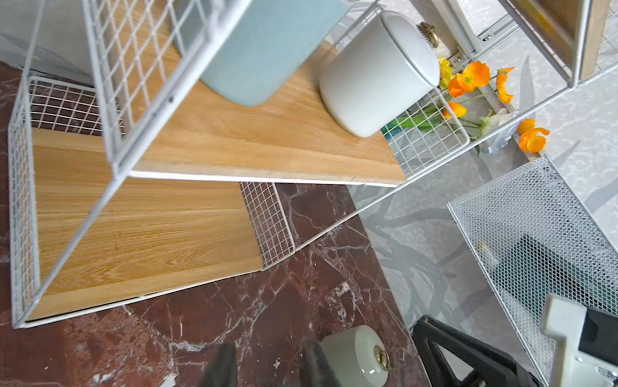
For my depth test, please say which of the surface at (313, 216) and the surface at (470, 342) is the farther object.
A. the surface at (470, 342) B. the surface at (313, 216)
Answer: B
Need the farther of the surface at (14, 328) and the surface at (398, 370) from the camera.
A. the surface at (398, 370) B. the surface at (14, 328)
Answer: A
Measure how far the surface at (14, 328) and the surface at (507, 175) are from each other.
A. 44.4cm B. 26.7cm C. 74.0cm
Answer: C
